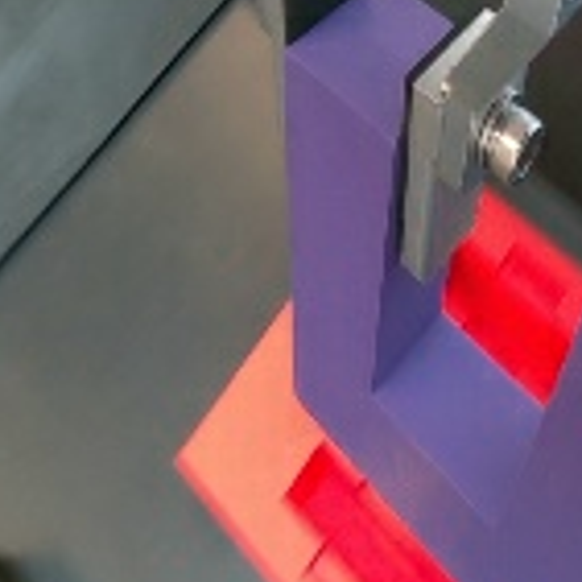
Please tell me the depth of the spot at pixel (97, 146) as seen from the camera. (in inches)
Roughly 21.6 inches
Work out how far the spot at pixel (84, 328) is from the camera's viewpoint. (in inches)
Roughly 19.8 inches
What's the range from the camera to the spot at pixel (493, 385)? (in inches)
Roughly 6.8 inches
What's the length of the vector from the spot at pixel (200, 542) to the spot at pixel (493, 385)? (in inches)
Roughly 12.1 inches
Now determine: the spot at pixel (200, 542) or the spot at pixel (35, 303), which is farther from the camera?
The spot at pixel (35, 303)
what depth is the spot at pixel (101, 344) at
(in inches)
Roughly 19.5 inches
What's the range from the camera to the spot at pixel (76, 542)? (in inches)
Roughly 17.7 inches
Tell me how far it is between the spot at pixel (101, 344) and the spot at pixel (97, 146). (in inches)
Roughly 5.2 inches
